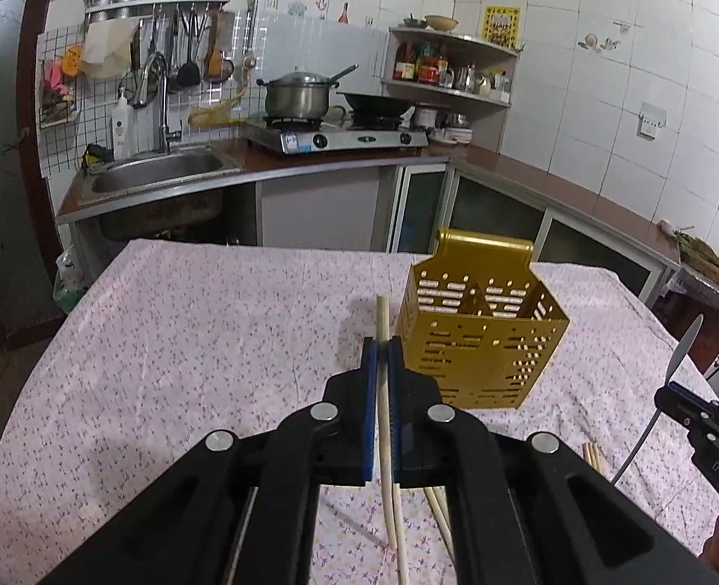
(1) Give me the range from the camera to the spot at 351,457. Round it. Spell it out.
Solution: Seven centimetres
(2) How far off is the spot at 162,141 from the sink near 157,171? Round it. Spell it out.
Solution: Nineteen centimetres
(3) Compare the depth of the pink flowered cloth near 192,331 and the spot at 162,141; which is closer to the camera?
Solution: The pink flowered cloth near 192,331
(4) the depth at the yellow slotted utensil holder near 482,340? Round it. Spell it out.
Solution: Twenty-eight centimetres
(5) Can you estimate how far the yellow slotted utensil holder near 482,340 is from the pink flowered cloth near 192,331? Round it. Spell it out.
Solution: Thirty-three centimetres
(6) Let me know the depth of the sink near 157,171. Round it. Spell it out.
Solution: Ninety-three centimetres
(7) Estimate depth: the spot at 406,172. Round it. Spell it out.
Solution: One hundred twenty-nine centimetres
